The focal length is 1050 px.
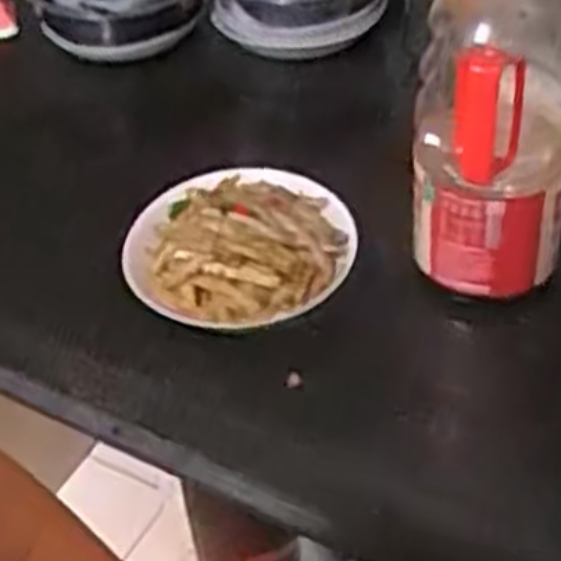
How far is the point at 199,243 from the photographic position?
2.756 ft

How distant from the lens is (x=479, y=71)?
69.6 centimetres

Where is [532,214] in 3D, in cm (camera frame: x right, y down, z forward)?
(17.5, -4.6, 72.8)

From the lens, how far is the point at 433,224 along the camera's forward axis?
78.8 centimetres

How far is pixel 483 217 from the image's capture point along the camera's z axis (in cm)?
75.0

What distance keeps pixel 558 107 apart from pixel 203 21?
1.539ft

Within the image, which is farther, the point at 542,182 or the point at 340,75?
the point at 340,75

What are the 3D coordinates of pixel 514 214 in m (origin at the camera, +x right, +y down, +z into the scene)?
(0.165, -0.047, 0.741)

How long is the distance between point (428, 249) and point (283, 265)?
0.112m

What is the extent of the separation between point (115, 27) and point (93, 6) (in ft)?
0.158

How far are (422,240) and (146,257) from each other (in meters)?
0.228

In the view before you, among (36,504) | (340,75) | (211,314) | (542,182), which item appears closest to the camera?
(36,504)

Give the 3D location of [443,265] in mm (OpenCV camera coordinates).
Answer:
(124, -11, 801)

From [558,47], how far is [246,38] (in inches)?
17.44

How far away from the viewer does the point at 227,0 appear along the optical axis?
110.7 cm

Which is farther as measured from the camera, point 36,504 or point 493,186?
point 493,186

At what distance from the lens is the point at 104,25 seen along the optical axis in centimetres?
111.7

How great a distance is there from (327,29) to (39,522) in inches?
28.30

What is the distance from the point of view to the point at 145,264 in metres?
0.858

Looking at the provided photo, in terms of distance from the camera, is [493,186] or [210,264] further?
[210,264]

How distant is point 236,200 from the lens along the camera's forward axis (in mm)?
880

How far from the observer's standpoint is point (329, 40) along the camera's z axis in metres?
1.019

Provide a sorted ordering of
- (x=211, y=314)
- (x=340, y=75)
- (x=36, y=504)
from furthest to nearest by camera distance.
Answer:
(x=340, y=75) → (x=211, y=314) → (x=36, y=504)
